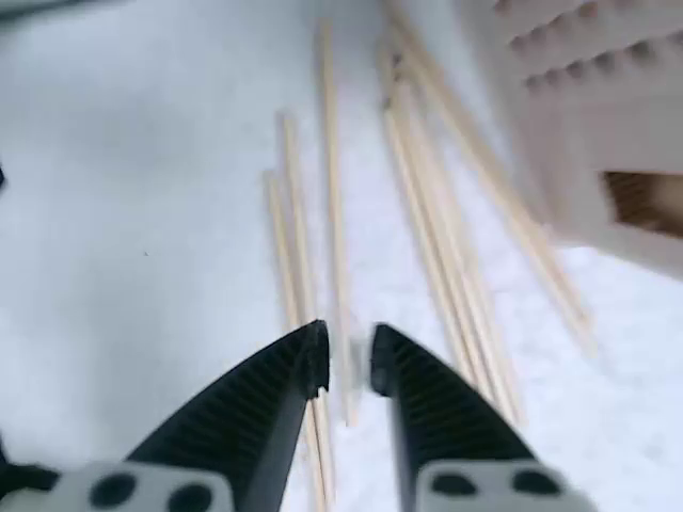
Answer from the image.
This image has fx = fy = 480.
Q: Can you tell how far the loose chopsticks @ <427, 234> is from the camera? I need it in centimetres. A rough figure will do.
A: Approx. 25 centimetres
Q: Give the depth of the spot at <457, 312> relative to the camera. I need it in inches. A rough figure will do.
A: Approx. 10 inches
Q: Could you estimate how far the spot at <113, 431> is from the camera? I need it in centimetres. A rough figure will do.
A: Approx. 26 centimetres
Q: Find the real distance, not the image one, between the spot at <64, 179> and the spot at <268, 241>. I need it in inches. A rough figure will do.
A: Approx. 4 inches
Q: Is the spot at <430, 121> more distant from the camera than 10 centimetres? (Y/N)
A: Y
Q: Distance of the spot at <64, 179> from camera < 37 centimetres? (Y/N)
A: Y
